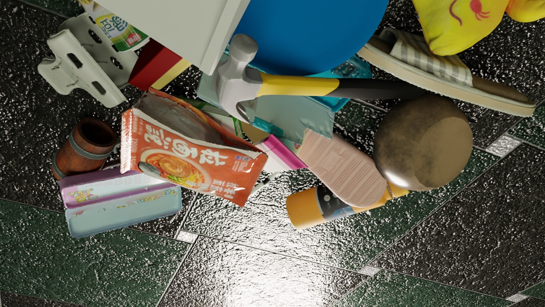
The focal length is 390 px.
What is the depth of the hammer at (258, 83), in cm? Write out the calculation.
Edge pixels: (231, 40), (421, 95)
Actual size parallel to the image plane ~ 26.2 cm
Apparent size = sqrt((421 - 231)**2 + (95 - 40)**2) = 198 px
Depth = focal length * actual size / apparent size = 390 * 26.2 / 198 = 51.6 cm
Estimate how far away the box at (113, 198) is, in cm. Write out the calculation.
Edge pixels: (64, 213), (181, 190)
Actual size parallel to the image plane ~ 22.4 cm
Apparent size = sqrt((181 - 64)**2 + (213 - 190)**2) = 119 px
Depth = focal length * actual size / apparent size = 390 * 22.4 / 119 = 73.4 cm
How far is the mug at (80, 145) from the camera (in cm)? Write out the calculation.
Edge pixels: (99, 118), (58, 180)
Actual size parallel to the image plane ~ 13.3 cm
Apparent size = sqrt((99 - 58)**2 + (180 - 118)**2) = 74 px
Depth = focal length * actual size / apparent size = 390 * 13.3 / 74 = 70.1 cm
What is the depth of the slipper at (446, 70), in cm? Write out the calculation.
Edge pixels: (373, 35), (525, 116)
Actual size parallel to the image plane ~ 23.6 cm
Apparent size = sqrt((525 - 373)**2 + (116 - 35)**2) = 172 px
Depth = focal length * actual size / apparent size = 390 * 23.6 / 172 = 53.5 cm
